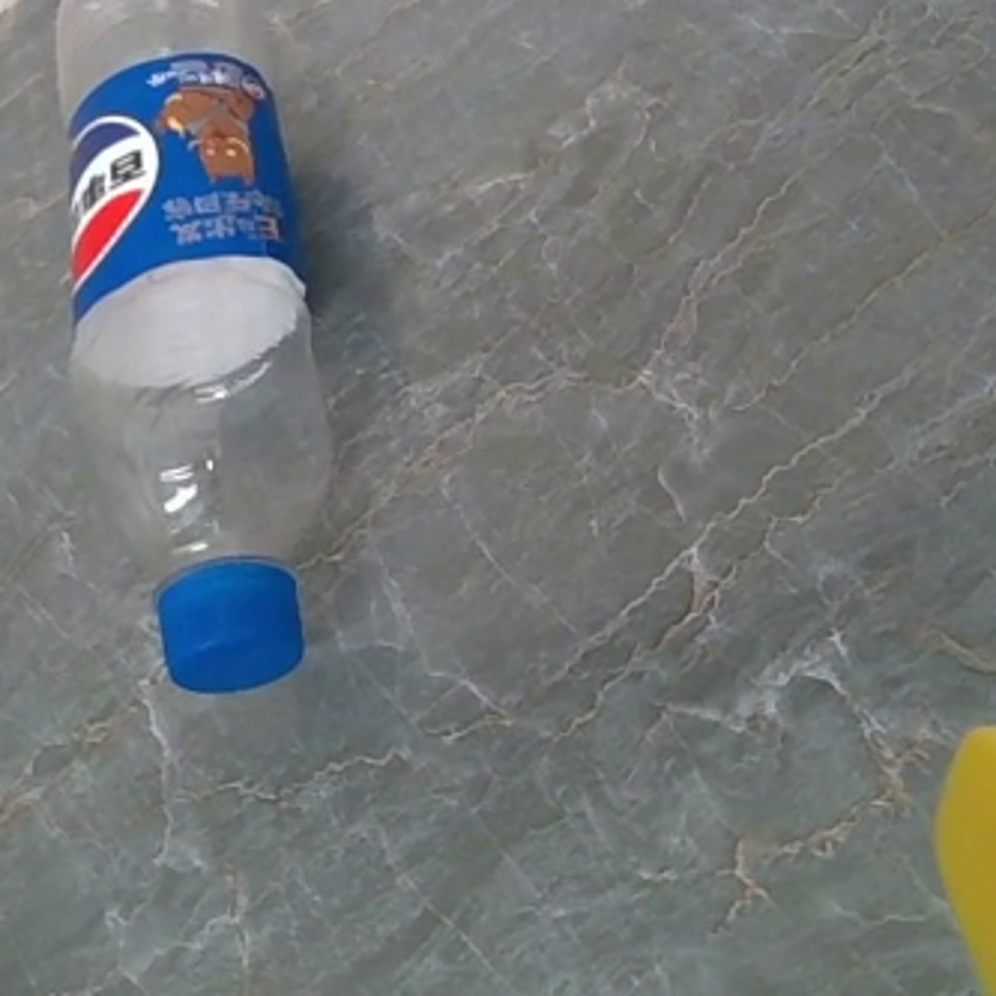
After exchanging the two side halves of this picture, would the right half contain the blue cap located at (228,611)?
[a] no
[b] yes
b
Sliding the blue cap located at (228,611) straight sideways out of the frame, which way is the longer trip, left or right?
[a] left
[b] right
b
